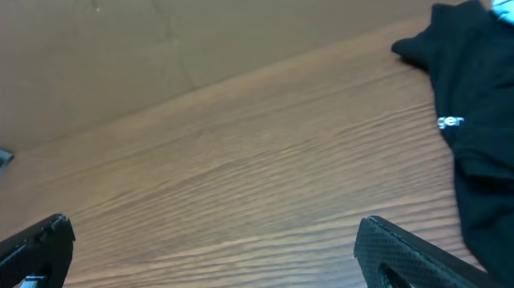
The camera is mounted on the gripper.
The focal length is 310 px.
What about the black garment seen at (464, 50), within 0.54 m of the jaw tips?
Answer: Yes
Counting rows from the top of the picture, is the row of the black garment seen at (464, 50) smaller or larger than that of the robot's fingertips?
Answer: Smaller
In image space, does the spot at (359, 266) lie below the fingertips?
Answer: Yes
